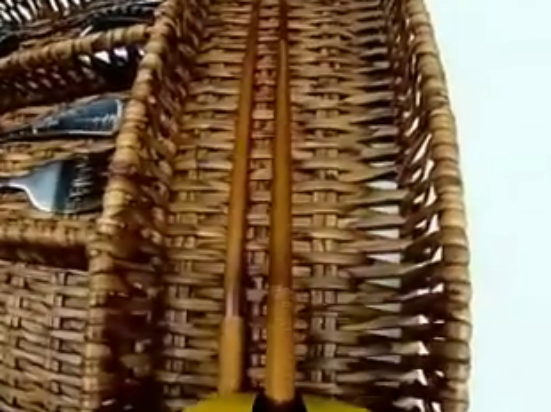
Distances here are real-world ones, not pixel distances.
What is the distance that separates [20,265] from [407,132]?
0.178 m

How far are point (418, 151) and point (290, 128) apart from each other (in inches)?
2.05

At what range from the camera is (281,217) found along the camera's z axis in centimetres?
13.0

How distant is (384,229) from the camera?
13.5 centimetres

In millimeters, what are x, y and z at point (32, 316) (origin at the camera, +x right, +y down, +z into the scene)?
(-108, 47, 136)

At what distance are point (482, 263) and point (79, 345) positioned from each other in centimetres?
16.7

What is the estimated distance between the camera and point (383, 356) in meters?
0.120

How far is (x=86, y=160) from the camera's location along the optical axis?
0.504 ft

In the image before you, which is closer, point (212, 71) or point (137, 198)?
point (137, 198)

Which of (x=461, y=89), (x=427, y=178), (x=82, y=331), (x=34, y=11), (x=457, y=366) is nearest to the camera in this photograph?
(x=457, y=366)

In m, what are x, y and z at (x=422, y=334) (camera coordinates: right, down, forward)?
(0.045, 0.039, 0.105)

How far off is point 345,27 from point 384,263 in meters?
0.117

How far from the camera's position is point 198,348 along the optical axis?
12.6cm

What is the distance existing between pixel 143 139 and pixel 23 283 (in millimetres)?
97

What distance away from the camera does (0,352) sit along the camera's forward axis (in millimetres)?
132

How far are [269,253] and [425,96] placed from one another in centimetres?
7.2

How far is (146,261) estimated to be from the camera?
0.119 m

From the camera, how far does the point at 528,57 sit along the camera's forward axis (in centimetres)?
16.7

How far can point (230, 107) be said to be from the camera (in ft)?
0.518

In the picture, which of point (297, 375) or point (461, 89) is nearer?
point (297, 375)

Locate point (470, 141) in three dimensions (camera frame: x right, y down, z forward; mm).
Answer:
(87, -31, 152)

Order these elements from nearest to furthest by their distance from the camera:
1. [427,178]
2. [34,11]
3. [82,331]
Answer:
[427,178], [82,331], [34,11]

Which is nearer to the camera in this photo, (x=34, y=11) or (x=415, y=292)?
(x=415, y=292)
